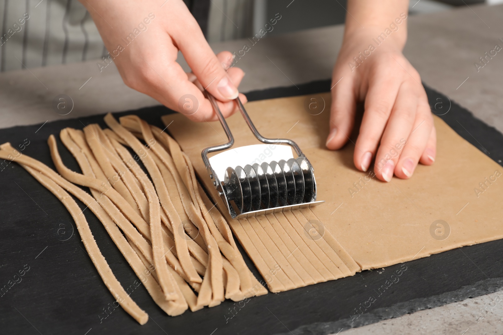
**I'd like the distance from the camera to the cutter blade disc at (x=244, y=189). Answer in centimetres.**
44.8cm

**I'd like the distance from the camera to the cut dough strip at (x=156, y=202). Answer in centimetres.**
47.5cm

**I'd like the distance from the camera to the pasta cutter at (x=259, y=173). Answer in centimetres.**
46.1cm

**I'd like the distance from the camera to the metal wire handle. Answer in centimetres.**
49.6cm

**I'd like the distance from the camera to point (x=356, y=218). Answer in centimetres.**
47.4cm

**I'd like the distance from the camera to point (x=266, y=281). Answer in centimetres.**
42.5cm

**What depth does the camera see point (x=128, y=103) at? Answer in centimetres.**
62.3cm

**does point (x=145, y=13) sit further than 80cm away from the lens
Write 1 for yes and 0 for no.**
0

